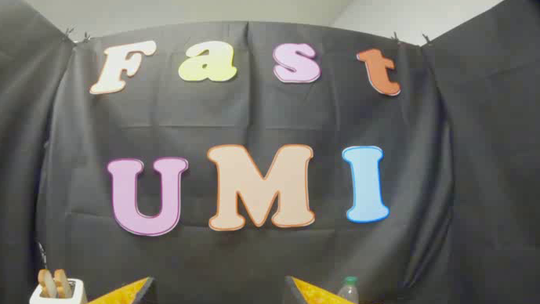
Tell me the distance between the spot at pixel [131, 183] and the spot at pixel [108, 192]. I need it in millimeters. The distance of the spot at pixel [131, 183] from the spot at pixel [108, 192] is about 100 mm.
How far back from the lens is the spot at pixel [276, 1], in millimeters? The camera is separated from the spot at pixel [276, 1] by 1807 mm.
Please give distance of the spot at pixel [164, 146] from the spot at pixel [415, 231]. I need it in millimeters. Taking depth into account, the spot at pixel [164, 146] and the spot at pixel [415, 231] are 975 mm apart.
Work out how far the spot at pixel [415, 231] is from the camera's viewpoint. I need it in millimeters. Seen from the camera, the spot at pixel [415, 231] lies at a depth of 795 mm.
